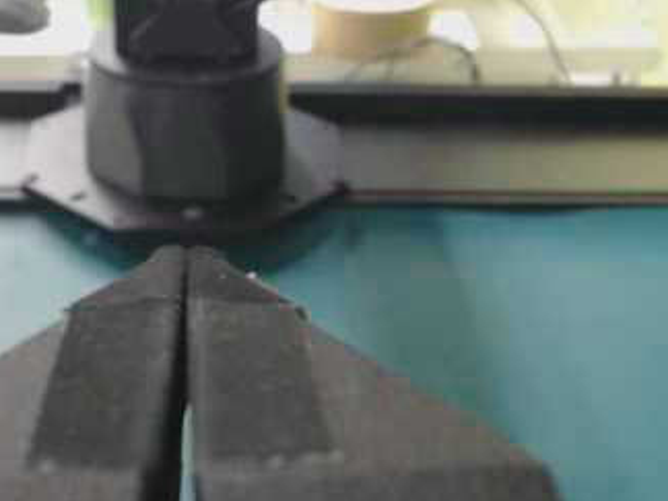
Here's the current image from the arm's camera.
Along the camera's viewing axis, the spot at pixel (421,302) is 0.586 metres out.
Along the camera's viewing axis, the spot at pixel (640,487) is 0.486 metres out.
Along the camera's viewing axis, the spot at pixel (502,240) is 0.639 metres out.
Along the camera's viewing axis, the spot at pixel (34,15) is 0.987 metres out.
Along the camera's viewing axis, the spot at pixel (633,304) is 0.596 metres out.
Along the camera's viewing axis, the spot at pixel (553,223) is 0.657 metres out.
